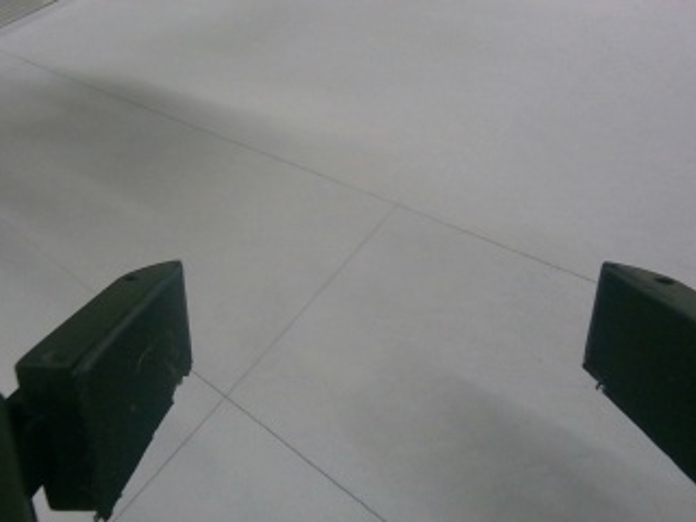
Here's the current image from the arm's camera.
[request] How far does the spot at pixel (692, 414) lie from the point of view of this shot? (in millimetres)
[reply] 71 mm or so.
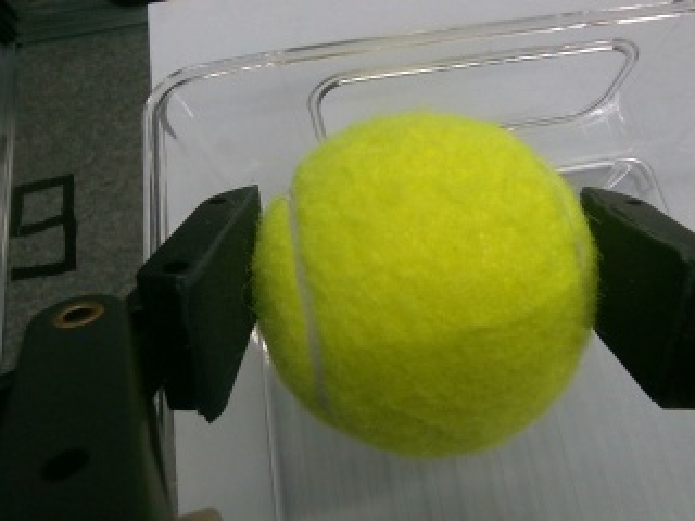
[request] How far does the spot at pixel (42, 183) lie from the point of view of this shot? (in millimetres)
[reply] 995 mm or so.
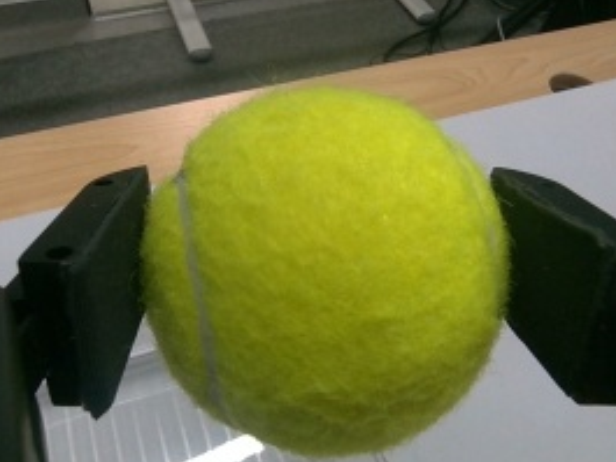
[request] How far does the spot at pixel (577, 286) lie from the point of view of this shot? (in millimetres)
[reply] 82 mm or so.
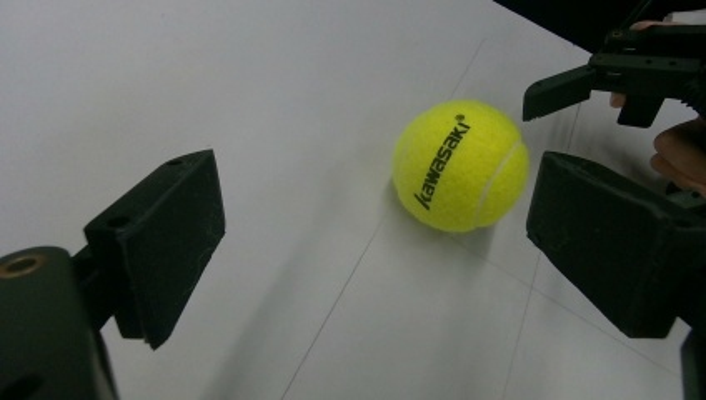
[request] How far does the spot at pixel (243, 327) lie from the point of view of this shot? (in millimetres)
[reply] 161 mm or so.
